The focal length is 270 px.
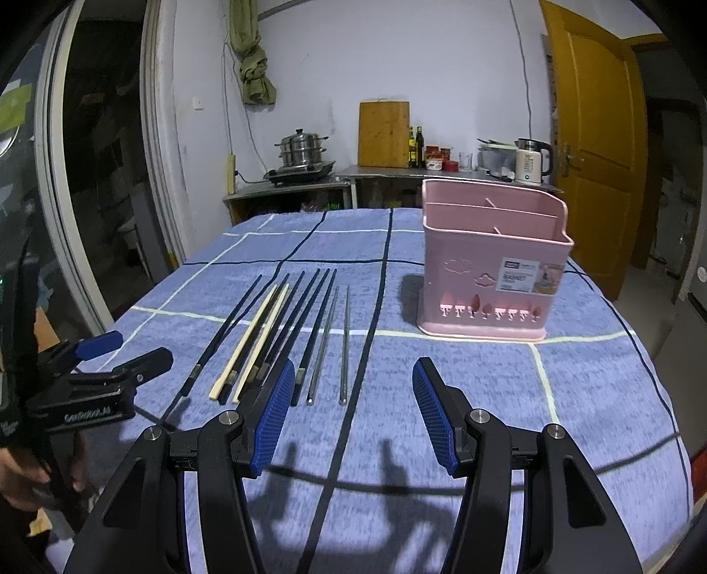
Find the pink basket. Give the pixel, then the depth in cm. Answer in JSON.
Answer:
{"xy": [490, 282], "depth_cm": 22.2}

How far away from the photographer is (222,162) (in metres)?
1.268

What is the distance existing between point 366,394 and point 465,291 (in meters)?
0.127

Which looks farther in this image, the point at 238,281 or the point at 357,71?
the point at 357,71

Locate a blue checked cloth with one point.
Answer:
(596, 398)

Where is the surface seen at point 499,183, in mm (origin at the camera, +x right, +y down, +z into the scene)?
(688, -529, 1050)

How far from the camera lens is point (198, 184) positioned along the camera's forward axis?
3.753 feet

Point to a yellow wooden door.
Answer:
[592,133]

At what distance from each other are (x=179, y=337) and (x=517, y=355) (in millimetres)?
376

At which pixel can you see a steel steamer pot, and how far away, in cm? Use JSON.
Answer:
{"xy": [303, 147], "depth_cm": 130.8}

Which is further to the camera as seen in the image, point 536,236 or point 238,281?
point 238,281

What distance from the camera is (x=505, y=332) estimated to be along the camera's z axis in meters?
0.242

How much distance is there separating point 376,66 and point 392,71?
108 millimetres

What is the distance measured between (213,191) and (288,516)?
151.4cm

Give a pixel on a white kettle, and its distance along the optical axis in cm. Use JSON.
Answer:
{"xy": [530, 161], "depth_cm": 97.3}

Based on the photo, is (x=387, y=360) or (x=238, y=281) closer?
(x=387, y=360)

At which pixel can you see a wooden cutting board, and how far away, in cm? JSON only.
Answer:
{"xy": [383, 133], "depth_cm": 141.1}

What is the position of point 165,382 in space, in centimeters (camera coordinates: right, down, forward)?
(-19.2, 8.8, 22.4)

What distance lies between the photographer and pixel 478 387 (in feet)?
0.653

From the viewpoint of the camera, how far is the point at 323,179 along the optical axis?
1317 mm

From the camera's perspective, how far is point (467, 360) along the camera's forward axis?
0.742 ft

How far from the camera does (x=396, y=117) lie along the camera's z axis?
134.2 centimetres

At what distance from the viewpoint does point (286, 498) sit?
0.136 metres
